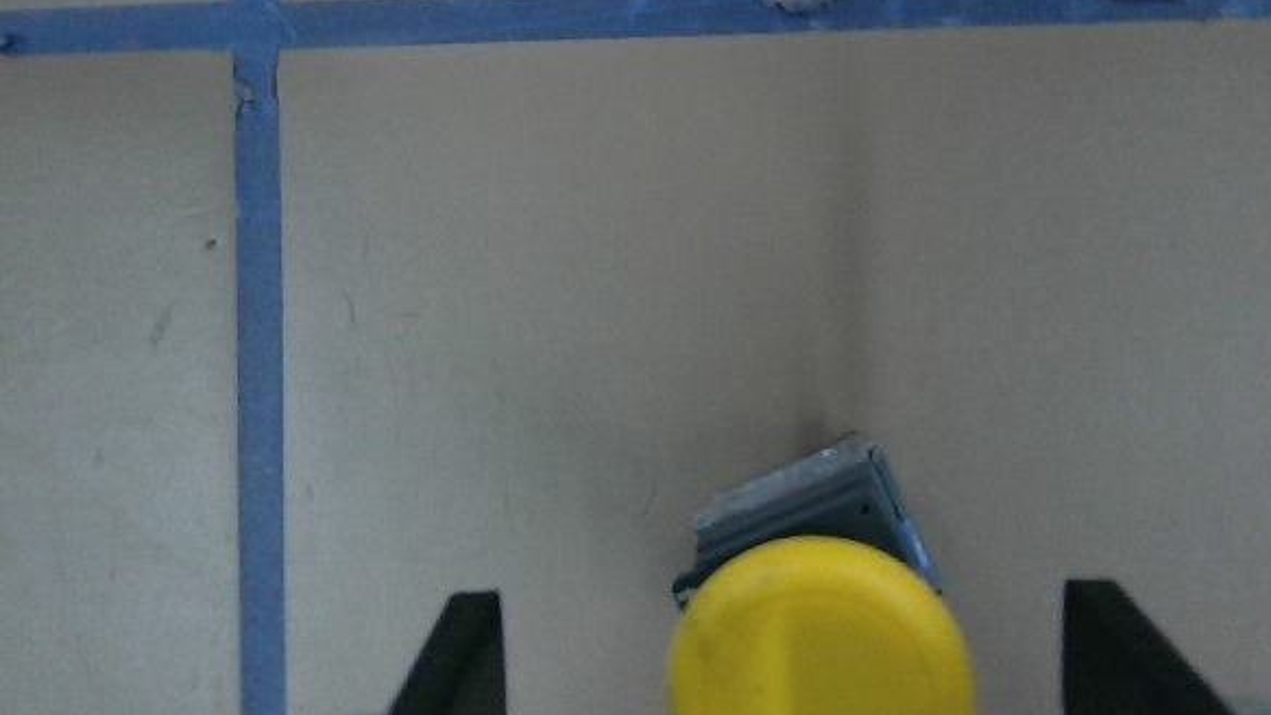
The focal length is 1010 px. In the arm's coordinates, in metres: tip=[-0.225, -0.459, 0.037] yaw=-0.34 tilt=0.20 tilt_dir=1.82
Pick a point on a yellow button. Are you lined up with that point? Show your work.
Yellow button: at (816, 657)
Where the gripper would land: (776, 617)
Offset right in the picture ≈ 0.006 m
Offset up in the picture ≈ 0.004 m
Picture right, in the arm's axes = (cos(yaw), sin(yaw)) = (cos(-0.34), sin(-0.34)) = (0.943, -0.333)
Picture up, in the arm's axes = (-sin(yaw), cos(yaw)) = (0.333, 0.943)
Move = offset right · picture right + offset up · picture up = 0.006 · (0.943, -0.333) + 0.004 · (0.333, 0.943) = (0.007, 0.002) m
Goal = tip + move = (-0.225, -0.459) + (0.007, 0.002) = (-0.218, -0.457) m
Length of the move = √(0.007² + 0.002²) = 0.007 m
Lined up (within 0.02 m)? 0.007 < 0.02, so yes
